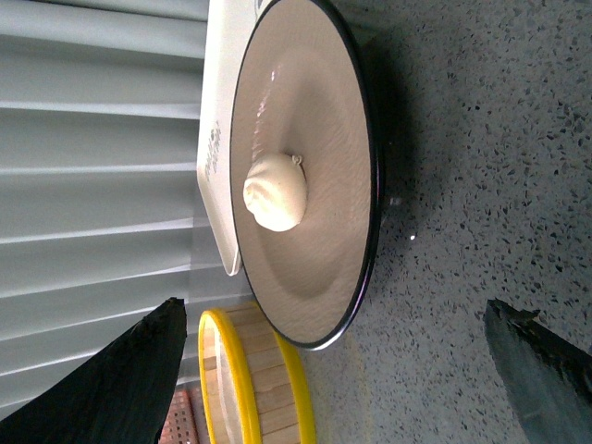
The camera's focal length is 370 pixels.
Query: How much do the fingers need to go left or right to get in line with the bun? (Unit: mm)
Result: Something like 23mm to the left.
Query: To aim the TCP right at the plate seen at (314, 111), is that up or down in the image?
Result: Up.
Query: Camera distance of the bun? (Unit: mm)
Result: 253mm, roughly.
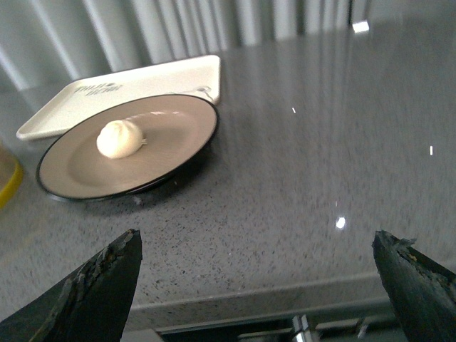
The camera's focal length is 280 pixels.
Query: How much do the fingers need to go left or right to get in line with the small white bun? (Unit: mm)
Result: Something like 142mm to the left.
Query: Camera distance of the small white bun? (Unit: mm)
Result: 347mm, roughly.
